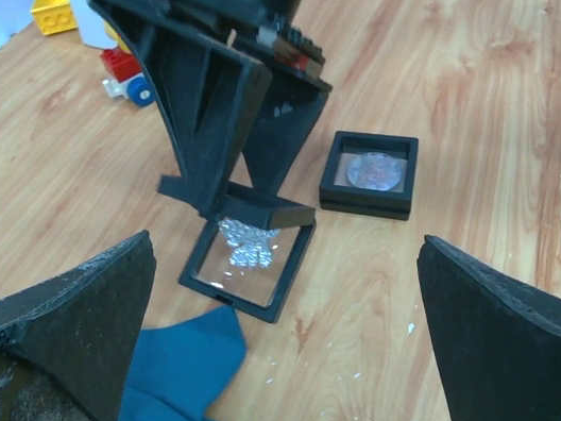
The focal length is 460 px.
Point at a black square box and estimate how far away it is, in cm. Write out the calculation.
Pixel: (343, 197)
Opposite edges: (324, 168), (414, 179)
Apparent span = √((414 − 324)² + (179 − 168)²) = 91 px
Actual span ≈ 6.9 cm
Depth = focal length × actual span / apparent span = 460 × 6.9 / 91 = 34.9 cm
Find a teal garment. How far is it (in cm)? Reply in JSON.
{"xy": [190, 353], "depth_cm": 29.8}
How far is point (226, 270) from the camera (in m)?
0.284
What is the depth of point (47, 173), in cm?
42.6
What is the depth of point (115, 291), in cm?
11.4
